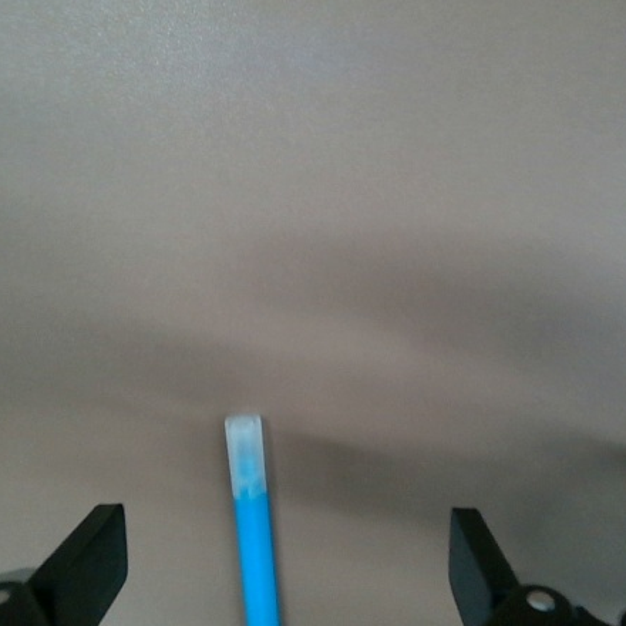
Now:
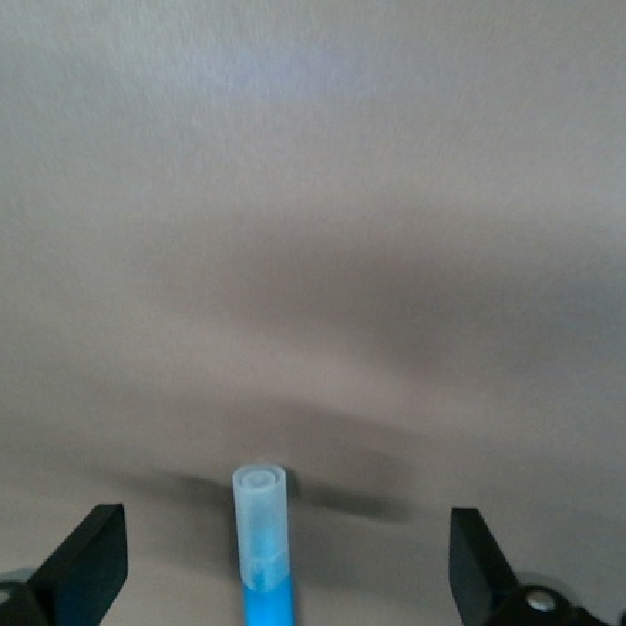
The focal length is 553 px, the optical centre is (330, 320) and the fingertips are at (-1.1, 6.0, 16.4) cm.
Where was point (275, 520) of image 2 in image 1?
[255, 452]
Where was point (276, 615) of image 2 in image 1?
[258, 517]
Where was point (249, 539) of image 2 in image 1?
[237, 464]
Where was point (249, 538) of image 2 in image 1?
[237, 463]
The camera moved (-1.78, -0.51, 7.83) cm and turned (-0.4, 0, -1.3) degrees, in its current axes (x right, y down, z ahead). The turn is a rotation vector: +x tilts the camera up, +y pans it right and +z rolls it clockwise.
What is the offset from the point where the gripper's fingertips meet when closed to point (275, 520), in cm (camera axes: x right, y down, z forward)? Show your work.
In image 1: (255, 452)
Lens distortion: small
With the camera's turn undone = (255, 452) rotated by (0.4, 0, 1.3) degrees = (252, 446)
Shift in y = 446 - 520 = -74 px
Pixels from centre = 446 - 320 = 126 px
Depth = (focal length * move down - pixels from centre * move ahead) / shift = (553 * (-0.51) - 126 * 7.83) / (-74) = (-282.03 - 986.58) / (-74) = -1268.61 / (-74) = 17.1 cm
Right of the camera = (x - centre x) * depth / focal length = (275 - 330) * 17.1 / 553 = -1.7 cm
Down from the camera = (y - centre y) * depth / focal length = (520 - 320) * 17.1 / 553 = 6.2 cm
From the fingertips = (right, down, depth) - fingertips = (-1.7, 6.2, 17.1) - (-1.1, 6.0, 16.4) = (-0.6, 0.2, 0.7) cm
Between the fingers? maybe
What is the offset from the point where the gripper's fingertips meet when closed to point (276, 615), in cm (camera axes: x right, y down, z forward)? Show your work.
In image 1: (258, 517)
Lens distortion: small
With the camera's turn undone = (258, 517) rotated by (0.4, 0, 1.3) degrees = (254, 511)
Shift in y = 511 - 615 = -104 px
Pixels from centre = 511 - 320 = 191 px
Depth = (focal length * move down - pixels from centre * move ahead) / shift = (553 * (-0.51) - 191 * 7.83) / (-104) = (-282.03 - 1495.53) / (-104) = -1777.56 / (-104) = 17.1 cm
Right of the camera = (x - centre x) * depth / focal length = (276 - 330) * 17.1 / 553 = -1.7 cm
Down from the camera = (y - centre y) * depth / focal length = (615 - 320) * 17.1 / 553 = 9.1 cm
From the fingertips = (right, down, depth) - fingertips = (-1.7, 9.1, 17.1) - (-1.1, 6.0, 16.4) = (-0.6, 3.1, 0.7) cm
Between the fingers? no
